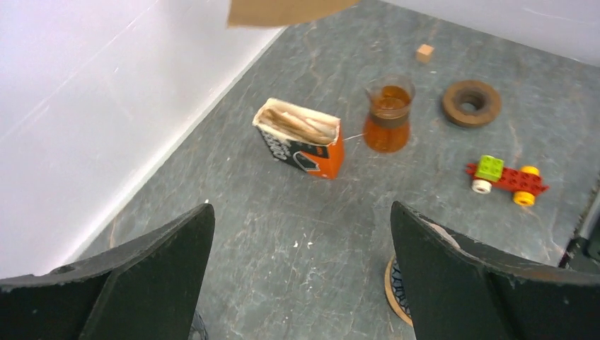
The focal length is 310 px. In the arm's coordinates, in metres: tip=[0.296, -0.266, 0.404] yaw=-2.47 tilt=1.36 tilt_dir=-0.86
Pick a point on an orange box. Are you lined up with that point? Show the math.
Orange box: at (315, 159)
Spot straight below the gripper: (350, 291)
Offset right in the picture ≈ -0.037 m
Offset up in the picture ≈ 0.202 m
Picture right, in the arm's axes = (cos(yaw), sin(yaw)) = (cos(-2.47), sin(-2.47)) = (-0.783, -0.622)
Picture up, in the arm's axes = (-sin(yaw), cos(yaw)) = (0.622, -0.783)
Move = offset right · picture right + offset up · picture up = -0.037 · (-0.783, -0.622) + 0.202 · (0.622, -0.783) = (0.155, -0.135) m
Target = tip + move = (0.296, -0.266) + (0.155, -0.135) = (0.451, -0.401) m
Length of the move = √(0.155² + (-0.135)²) = 0.206 m
Lined up (within 0.02 m)? 0.206 ≥ 0.02, so no
